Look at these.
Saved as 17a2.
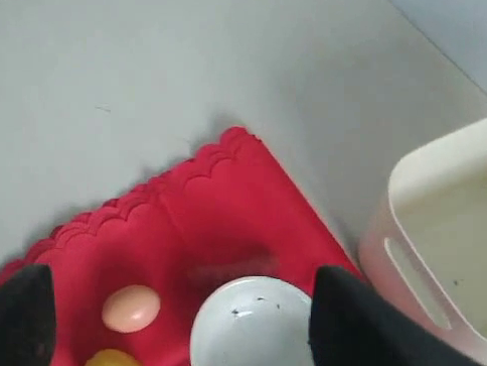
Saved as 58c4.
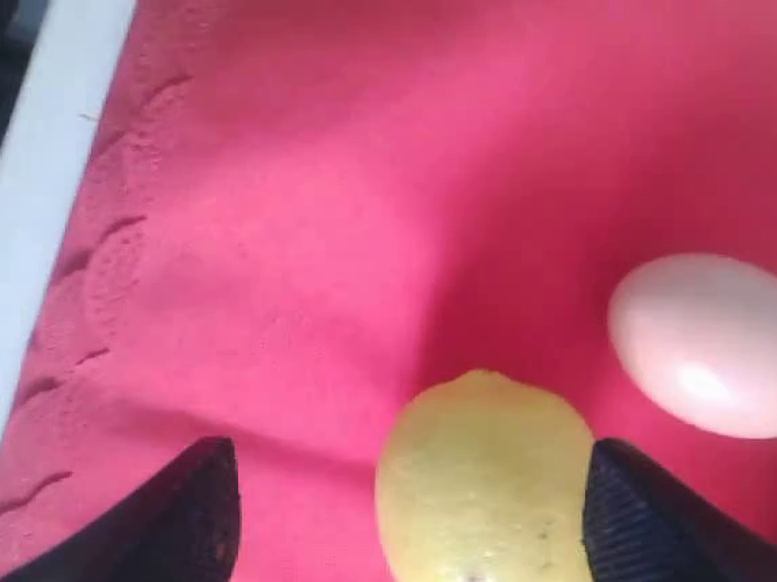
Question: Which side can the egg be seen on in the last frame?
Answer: Right

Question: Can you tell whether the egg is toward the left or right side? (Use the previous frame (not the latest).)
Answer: Left

